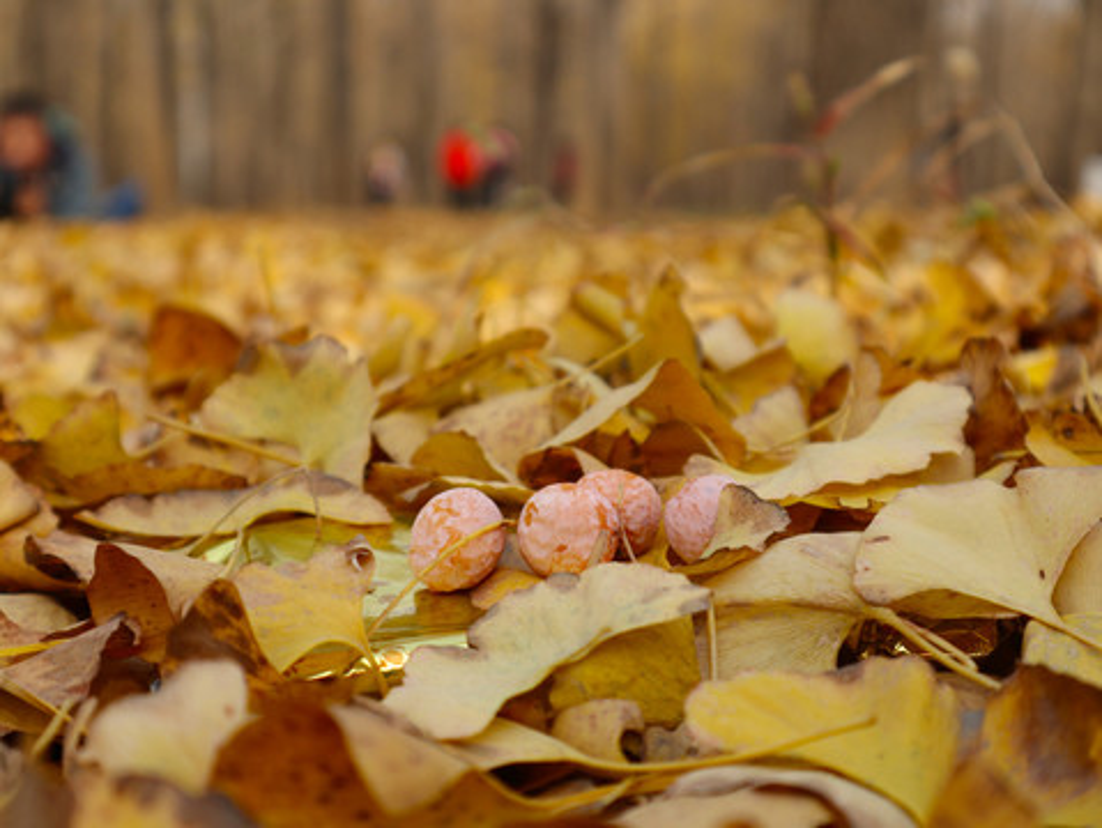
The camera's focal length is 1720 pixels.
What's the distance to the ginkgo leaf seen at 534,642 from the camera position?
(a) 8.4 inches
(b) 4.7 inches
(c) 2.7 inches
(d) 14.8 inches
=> d
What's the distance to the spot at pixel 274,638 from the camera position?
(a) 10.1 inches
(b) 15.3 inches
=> b
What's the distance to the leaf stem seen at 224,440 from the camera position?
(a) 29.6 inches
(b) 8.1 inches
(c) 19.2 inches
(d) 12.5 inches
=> c
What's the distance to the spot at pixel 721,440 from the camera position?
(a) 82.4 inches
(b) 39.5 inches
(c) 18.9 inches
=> c
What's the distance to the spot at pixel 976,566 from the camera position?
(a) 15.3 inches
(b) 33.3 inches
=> a
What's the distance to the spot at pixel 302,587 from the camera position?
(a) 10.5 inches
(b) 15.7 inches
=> b
